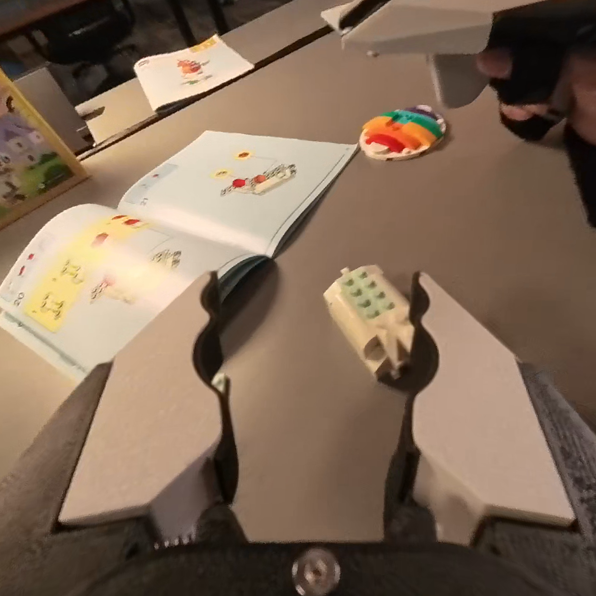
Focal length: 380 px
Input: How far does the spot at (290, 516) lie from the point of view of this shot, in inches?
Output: 6.0 in
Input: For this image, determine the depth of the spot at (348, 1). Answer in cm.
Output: 52.4 cm
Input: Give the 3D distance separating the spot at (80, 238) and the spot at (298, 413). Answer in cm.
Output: 19.4 cm
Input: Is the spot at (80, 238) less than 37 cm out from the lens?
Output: yes
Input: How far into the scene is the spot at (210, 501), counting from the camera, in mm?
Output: 70 mm
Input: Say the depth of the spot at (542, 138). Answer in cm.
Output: 25.0 cm
